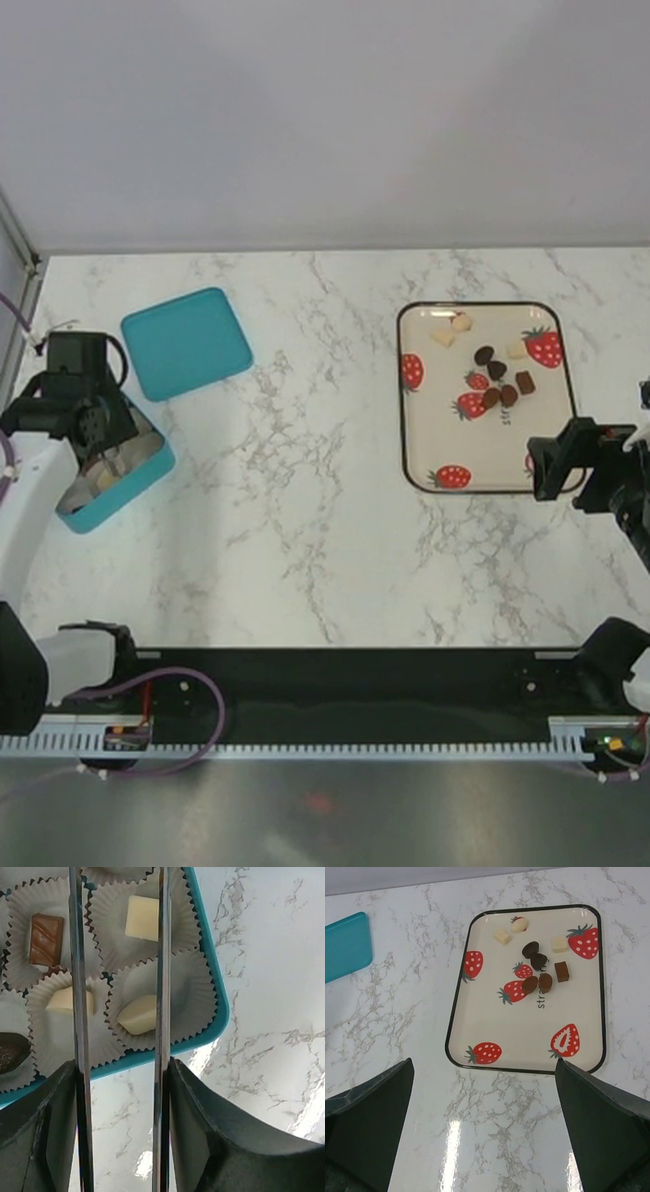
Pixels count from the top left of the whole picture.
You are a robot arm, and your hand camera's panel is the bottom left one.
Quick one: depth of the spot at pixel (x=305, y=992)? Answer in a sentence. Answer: I'd say 0.286 metres.
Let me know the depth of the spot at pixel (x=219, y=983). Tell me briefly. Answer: 0.224 metres or so.
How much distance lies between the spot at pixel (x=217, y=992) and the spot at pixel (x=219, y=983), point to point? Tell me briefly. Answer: Just about 0.017 metres.
